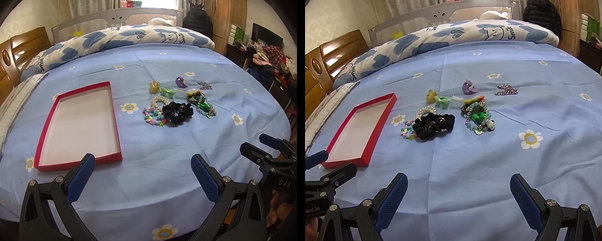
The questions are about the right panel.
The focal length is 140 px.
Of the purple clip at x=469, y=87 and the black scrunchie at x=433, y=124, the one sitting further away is the purple clip.
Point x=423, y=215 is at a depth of 151 millimetres.
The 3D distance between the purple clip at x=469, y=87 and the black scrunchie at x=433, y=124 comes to 167 millimetres.
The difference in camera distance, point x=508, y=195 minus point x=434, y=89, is -293 millimetres.
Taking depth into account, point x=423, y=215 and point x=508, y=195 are 121 millimetres apart.
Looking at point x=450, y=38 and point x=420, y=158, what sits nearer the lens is point x=420, y=158.
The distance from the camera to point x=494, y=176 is 180 millimetres.
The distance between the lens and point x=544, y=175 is 160 millimetres.
